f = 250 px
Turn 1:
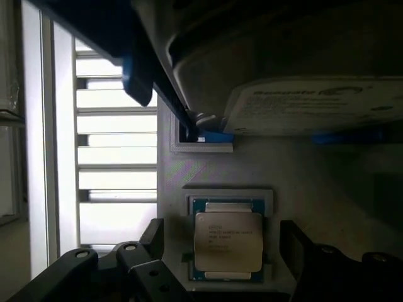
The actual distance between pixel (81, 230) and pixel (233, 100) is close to 0.166 m.
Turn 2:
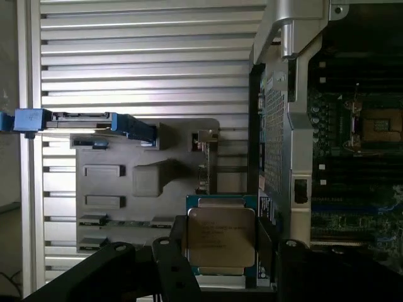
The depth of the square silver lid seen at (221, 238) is 0.140 m.
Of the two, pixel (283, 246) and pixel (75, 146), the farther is pixel (75, 146).
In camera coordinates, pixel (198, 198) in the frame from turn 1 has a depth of 0.157 m.
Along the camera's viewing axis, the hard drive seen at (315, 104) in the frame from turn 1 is 0.064 m out.
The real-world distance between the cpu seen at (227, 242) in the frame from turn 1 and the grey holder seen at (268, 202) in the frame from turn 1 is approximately 0.035 m.
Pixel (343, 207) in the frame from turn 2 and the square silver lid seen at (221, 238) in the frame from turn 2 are 0.280 m apart.
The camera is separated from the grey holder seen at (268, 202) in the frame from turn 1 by 0.155 m.
